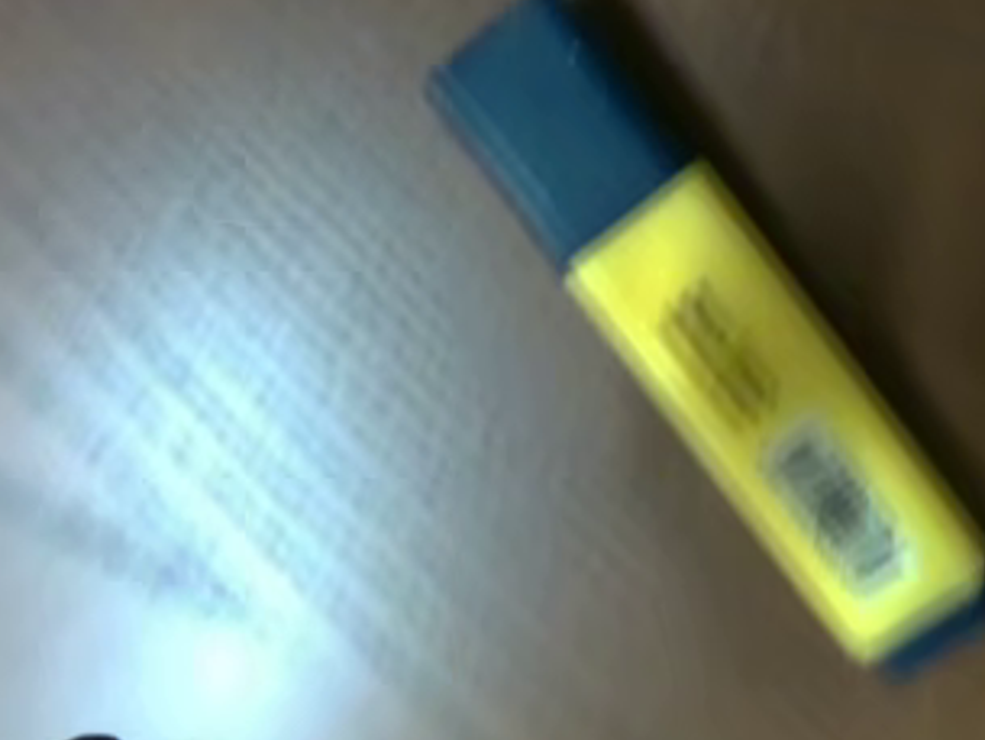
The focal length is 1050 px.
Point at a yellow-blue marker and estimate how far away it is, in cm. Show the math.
Location: (683, 289)
Endpoints: (488, 26), (949, 641)
Size in the image = √((949 - 488)² + (641 - 26)²) = 769 px
True size ≈ 11.8 cm
Depth = focal length × true size / size in the image = 1050 × 11.8 / 769 = 16.1 cm
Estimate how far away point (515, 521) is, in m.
0.175
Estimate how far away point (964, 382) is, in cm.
16.7
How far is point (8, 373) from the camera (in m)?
0.173
